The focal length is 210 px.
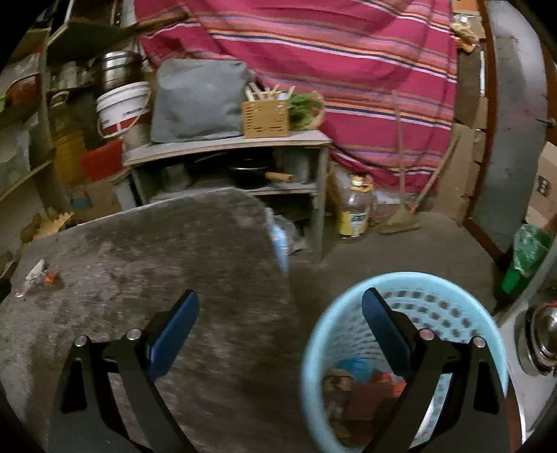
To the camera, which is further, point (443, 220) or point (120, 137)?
point (443, 220)

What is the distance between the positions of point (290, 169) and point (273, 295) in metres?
0.648

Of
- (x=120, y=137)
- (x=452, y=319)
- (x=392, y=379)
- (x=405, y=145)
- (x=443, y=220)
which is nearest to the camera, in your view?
(x=452, y=319)

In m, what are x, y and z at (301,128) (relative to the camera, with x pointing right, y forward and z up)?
(0.086, 0.771, 0.392)

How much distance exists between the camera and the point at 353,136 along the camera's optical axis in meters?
1.025

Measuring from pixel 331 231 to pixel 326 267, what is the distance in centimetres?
26.1

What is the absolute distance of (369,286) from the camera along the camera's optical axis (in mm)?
221

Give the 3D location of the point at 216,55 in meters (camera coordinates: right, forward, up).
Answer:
(-0.296, 0.725, 0.810)

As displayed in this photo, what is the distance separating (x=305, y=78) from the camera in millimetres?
831

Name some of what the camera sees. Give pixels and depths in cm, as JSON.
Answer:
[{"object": "blue basket", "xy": [348, 314], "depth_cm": 21.7}]

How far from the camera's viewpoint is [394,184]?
1.167 metres

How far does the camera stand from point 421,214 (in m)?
1.268

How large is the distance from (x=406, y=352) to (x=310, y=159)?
29.33 inches

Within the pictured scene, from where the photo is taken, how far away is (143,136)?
808 millimetres

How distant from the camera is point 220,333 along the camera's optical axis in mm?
190

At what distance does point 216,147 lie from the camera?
65.2 cm

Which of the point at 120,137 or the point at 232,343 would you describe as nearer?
the point at 232,343

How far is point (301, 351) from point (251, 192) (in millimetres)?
681
